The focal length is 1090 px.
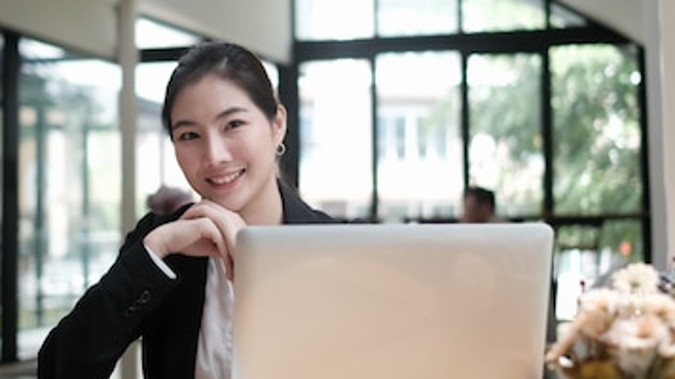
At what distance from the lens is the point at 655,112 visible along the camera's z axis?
7.55m

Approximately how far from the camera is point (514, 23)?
34.2 feet

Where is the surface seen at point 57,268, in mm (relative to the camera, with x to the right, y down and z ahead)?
(-2360, 664, 9185)

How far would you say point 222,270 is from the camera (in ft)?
6.51

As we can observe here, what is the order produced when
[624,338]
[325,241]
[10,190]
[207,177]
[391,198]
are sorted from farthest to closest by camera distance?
[391,198]
[10,190]
[207,177]
[325,241]
[624,338]

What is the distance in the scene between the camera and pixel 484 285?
141 cm

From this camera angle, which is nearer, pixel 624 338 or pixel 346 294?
pixel 624 338

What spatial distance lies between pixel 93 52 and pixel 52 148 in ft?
3.24

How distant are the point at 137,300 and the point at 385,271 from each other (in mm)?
570

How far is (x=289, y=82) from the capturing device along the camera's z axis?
1092 centimetres

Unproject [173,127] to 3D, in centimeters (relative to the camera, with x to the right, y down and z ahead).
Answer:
(-31, -12, 204)

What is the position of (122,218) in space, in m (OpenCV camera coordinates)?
(-1.46, 0.20, 7.39)

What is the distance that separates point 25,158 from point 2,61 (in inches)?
32.1

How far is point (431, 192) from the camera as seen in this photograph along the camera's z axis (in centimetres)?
1052

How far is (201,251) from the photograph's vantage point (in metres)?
1.82

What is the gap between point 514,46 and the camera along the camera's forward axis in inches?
407

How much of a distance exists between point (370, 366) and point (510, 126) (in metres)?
9.08

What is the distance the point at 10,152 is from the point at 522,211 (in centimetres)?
461

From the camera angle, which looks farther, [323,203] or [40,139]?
[323,203]

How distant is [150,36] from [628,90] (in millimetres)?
4349

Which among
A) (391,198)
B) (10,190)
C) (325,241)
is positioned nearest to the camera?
(325,241)

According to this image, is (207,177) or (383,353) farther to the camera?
(207,177)

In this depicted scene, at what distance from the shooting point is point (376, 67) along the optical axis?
1072 cm
